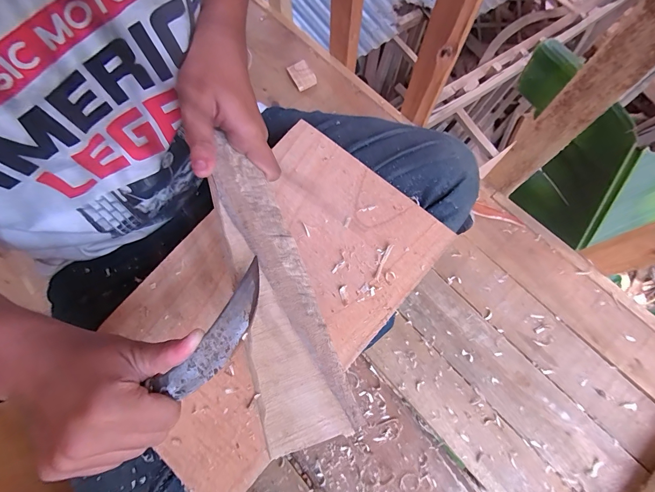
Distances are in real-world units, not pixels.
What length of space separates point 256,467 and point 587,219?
907mm

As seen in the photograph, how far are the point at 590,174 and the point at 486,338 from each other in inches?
19.31

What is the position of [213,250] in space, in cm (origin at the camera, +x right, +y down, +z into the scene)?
(-11.4, 0.5, 33.7)

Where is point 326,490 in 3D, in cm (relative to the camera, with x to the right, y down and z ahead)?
(-0.2, 34.1, 46.9)

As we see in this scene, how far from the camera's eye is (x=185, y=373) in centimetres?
22.4

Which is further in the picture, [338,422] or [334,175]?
[334,175]

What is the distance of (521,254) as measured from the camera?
1.868 ft

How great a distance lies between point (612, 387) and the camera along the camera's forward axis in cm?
50.1

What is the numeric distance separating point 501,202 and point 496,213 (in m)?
0.02

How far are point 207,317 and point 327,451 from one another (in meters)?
0.30

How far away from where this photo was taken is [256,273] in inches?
8.47

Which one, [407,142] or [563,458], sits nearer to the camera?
[407,142]

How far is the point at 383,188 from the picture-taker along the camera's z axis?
1.135 ft

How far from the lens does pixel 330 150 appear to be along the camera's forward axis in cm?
35.8

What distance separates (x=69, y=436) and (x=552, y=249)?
2.143 ft

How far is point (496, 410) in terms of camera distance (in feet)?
1.62

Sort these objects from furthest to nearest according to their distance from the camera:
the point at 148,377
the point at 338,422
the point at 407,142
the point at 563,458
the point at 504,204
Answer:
the point at 504,204 → the point at 563,458 → the point at 407,142 → the point at 148,377 → the point at 338,422

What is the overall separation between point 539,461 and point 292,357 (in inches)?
18.71

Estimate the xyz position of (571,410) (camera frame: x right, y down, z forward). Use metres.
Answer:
(0.357, 0.241, 0.493)

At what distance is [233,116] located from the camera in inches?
10.68

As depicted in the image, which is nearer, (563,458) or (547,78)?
(563,458)

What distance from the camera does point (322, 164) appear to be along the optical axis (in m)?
0.36

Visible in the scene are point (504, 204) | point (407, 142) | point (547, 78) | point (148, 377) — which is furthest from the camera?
point (547, 78)
